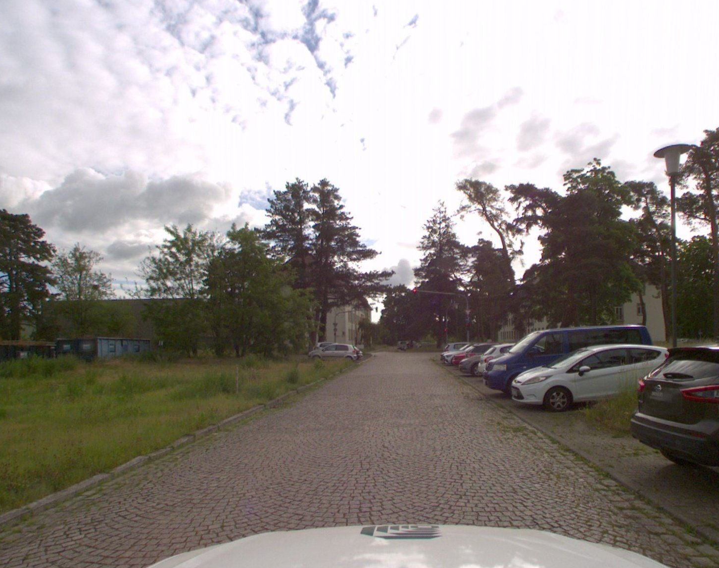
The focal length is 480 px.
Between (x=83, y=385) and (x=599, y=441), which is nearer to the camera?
(x=599, y=441)

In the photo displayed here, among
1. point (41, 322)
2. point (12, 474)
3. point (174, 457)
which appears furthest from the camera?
point (41, 322)

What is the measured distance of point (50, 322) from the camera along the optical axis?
60356 mm

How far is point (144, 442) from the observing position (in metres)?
7.35

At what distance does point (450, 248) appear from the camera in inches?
3046

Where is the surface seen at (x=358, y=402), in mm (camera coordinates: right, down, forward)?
(-3, 3072, 12353)

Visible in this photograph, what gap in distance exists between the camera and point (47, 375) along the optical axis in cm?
2136

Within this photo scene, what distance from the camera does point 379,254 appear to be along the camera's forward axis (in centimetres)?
5934

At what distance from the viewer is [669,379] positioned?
498 centimetres

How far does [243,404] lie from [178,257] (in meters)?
26.6

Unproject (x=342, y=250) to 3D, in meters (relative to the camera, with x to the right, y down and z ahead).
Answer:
(-1.82, -3.93, 60.31)

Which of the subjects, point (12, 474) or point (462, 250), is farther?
point (462, 250)

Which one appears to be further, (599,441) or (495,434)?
(495,434)

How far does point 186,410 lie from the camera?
434 inches

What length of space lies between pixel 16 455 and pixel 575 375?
34.1 feet

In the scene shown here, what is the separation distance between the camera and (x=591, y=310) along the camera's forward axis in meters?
47.8

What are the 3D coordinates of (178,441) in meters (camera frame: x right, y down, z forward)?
(-2.92, 2.55, 7.80)

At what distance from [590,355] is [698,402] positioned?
6.49 meters

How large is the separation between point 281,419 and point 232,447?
2904mm

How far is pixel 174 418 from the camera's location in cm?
997

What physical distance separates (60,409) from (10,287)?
68.0m

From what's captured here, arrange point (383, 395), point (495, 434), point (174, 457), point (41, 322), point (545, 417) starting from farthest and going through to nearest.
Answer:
point (41, 322) > point (383, 395) > point (545, 417) > point (495, 434) > point (174, 457)

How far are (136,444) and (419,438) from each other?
429cm
